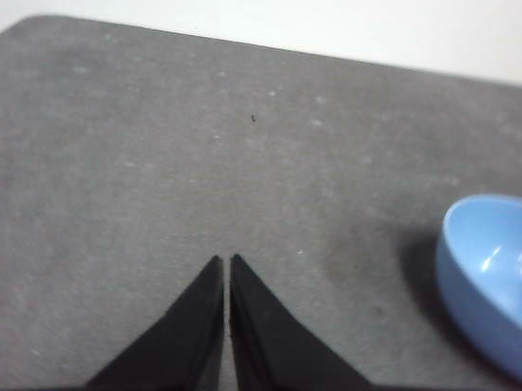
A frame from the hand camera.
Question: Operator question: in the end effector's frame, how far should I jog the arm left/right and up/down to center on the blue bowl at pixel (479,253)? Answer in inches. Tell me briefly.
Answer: Shift 6.9 inches right and 3.7 inches down.

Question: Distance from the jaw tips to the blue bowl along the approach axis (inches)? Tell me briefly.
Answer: About 6.2 inches.

